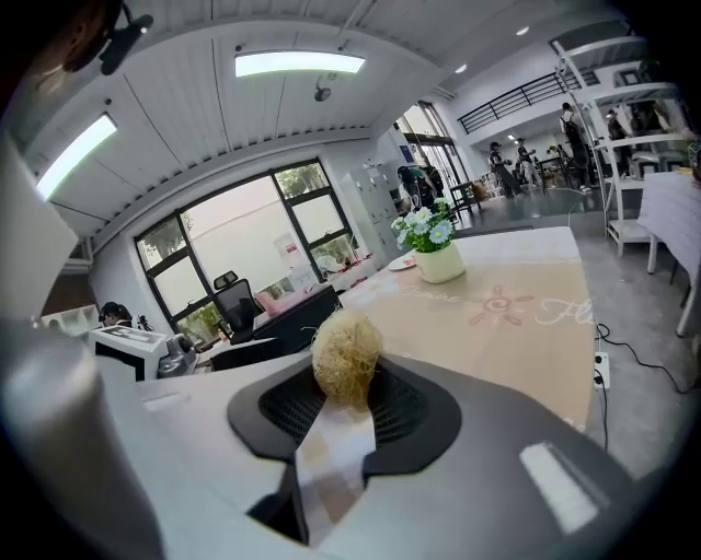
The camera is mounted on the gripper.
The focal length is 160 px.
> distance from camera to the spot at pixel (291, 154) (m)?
Roughly 2.31 m.
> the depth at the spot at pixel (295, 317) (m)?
It's 0.34 m away.
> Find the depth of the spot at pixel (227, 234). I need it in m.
Roughly 2.20 m.
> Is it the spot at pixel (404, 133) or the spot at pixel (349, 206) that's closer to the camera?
Looks like the spot at pixel (349, 206).
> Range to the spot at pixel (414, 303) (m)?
I'd estimate 0.34 m.
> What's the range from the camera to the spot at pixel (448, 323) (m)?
Estimated at 0.24 m.
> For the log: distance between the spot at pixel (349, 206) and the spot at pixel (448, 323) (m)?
I'd say 2.73 m.
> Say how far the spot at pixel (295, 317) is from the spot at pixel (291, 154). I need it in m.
Straight line: 2.99 m.
